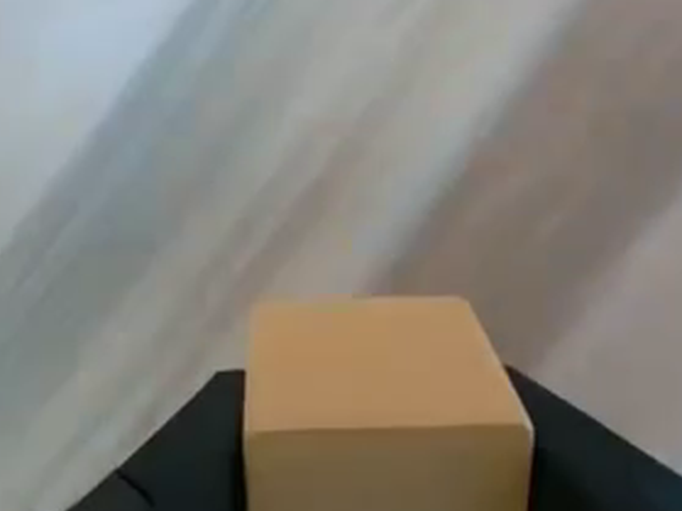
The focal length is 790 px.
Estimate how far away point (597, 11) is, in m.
0.13
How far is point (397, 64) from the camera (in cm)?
13.2
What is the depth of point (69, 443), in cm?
14.3
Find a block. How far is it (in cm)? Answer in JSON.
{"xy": [385, 424], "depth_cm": 7.9}
